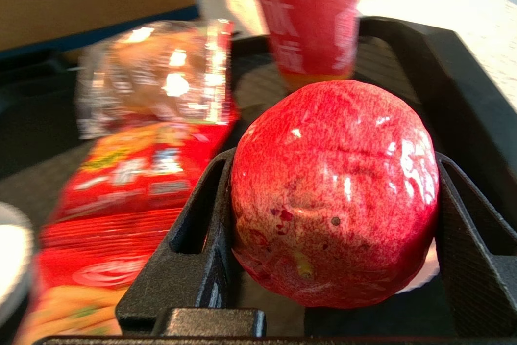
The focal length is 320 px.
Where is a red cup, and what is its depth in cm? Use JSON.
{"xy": [311, 20], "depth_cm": 20.4}
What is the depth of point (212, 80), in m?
0.23
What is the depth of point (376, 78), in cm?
26.9
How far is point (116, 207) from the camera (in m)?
0.18
